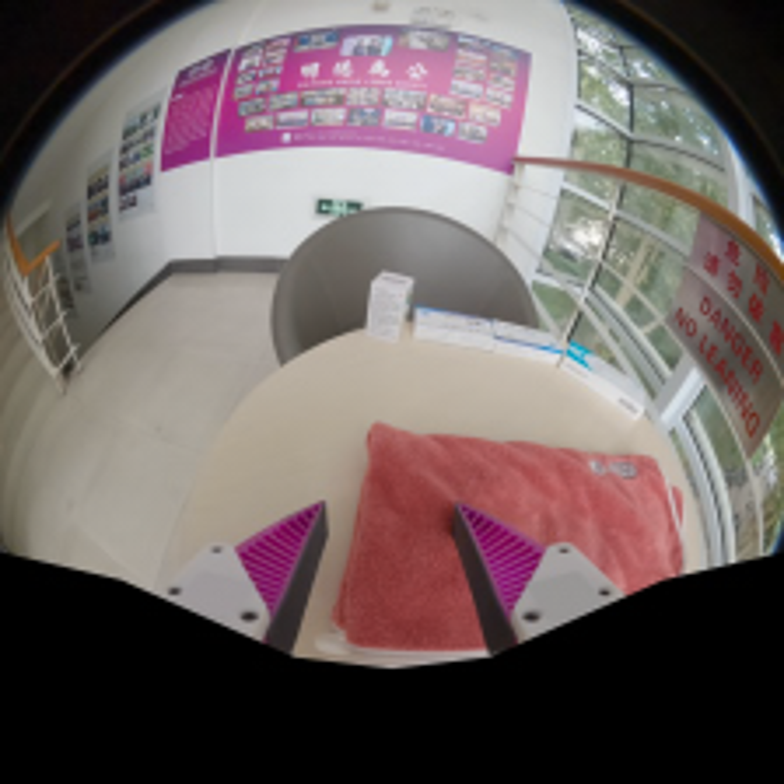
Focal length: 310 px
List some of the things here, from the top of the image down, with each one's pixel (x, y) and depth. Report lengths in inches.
- green exit sign: [334, 208], 73.3 in
- gray chair: [323, 288], 33.7 in
- white box: [390, 295], 13.4 in
- white box: [428, 323], 15.4 in
- white box: [509, 337], 15.7 in
- white box: [579, 362], 15.1 in
- red towel: [404, 586], 5.9 in

